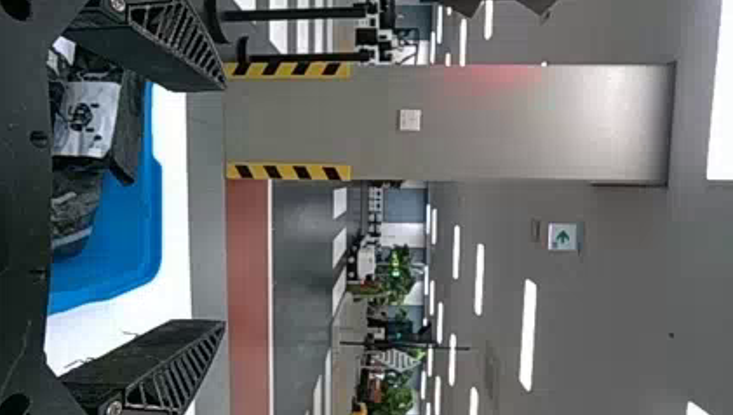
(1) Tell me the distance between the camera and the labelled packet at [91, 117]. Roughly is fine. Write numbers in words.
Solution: One foot.
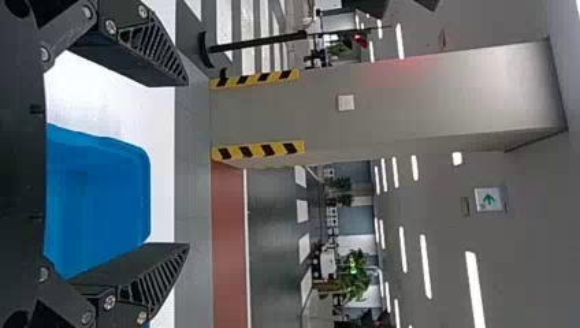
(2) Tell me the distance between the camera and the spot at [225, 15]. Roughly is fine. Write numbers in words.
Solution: Ten feet.
